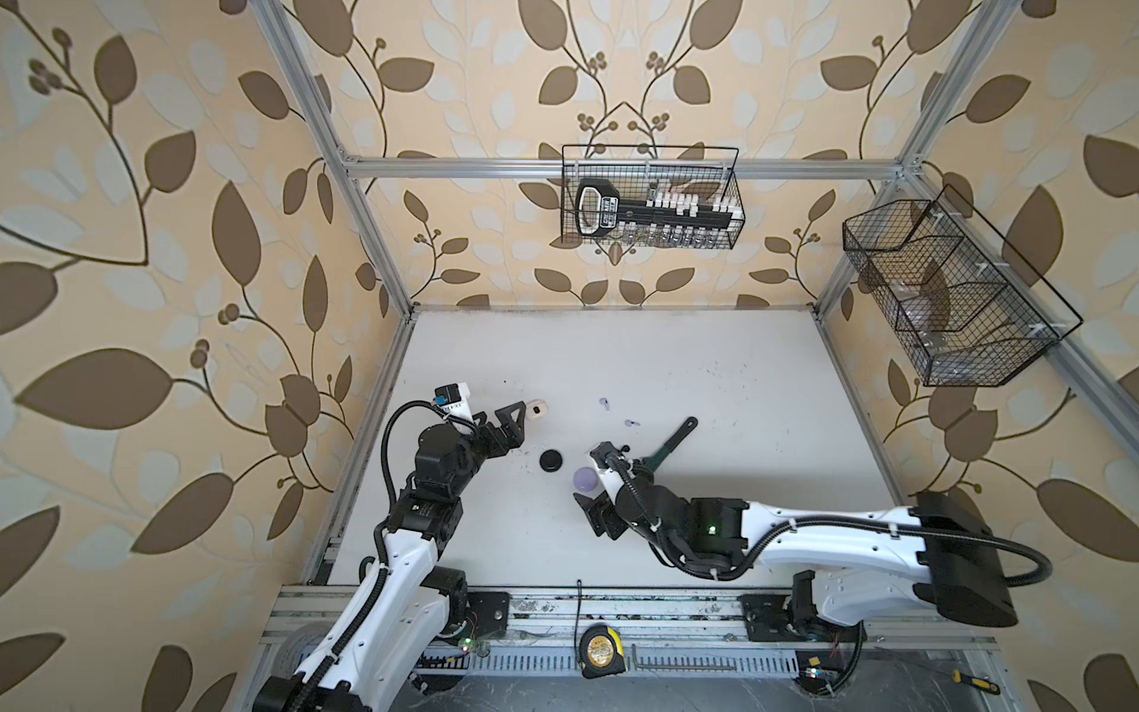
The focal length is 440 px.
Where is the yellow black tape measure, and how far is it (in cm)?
(602, 652), 69.0 cm
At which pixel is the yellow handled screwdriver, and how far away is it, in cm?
(958, 677), 68.8 cm
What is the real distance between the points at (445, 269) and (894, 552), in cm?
108.5
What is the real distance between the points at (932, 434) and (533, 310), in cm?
95.9
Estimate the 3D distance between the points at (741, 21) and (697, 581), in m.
0.985
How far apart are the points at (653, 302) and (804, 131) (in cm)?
54.0
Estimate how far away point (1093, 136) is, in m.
0.598
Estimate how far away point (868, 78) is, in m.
0.812
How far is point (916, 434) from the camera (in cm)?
91.9
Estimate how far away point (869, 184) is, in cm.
97.5
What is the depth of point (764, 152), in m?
0.920
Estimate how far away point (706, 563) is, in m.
0.538
